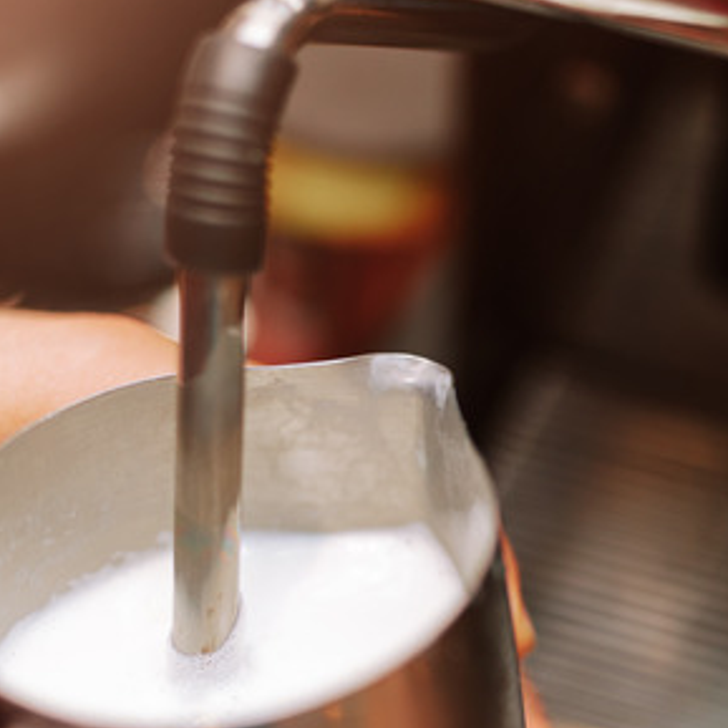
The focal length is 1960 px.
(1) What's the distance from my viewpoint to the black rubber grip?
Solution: 26.4 cm
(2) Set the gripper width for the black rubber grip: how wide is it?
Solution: 1.3 cm
